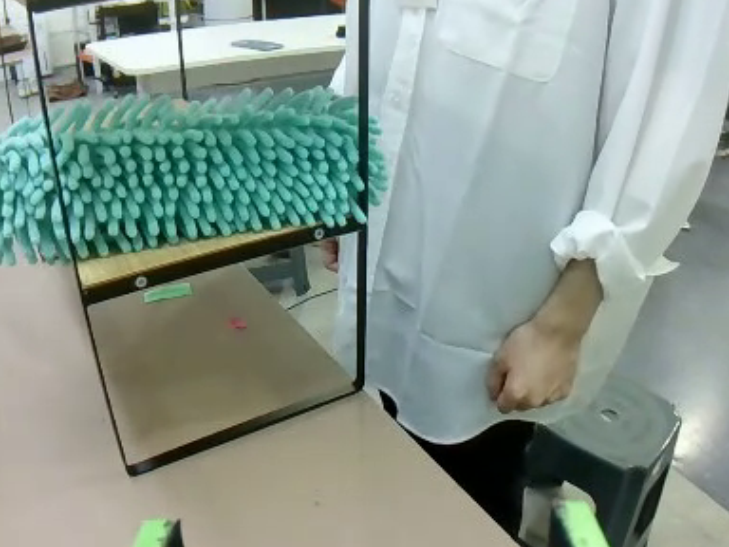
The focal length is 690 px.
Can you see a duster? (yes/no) yes
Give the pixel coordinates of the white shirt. (547, 86)
